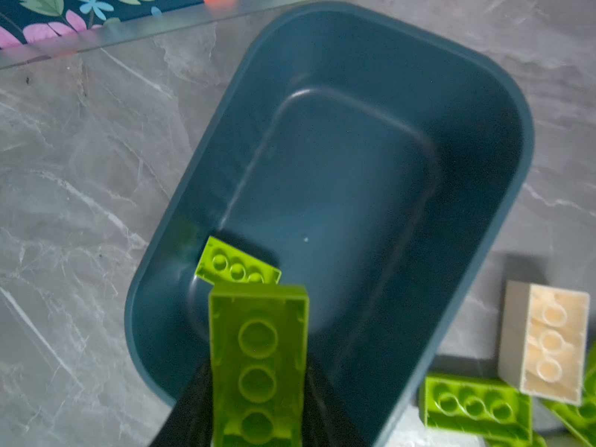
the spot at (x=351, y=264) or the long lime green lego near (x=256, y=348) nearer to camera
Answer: The long lime green lego near (x=256, y=348).
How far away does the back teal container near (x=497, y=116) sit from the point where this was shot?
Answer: Roughly 15.5 centimeters.
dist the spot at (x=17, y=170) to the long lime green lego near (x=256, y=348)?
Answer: Roughly 32.1 centimeters.
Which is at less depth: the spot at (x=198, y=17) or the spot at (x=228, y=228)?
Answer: The spot at (x=228, y=228).
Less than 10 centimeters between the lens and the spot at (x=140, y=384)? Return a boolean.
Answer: False
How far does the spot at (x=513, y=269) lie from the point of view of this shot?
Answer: Roughly 20.5 centimeters.
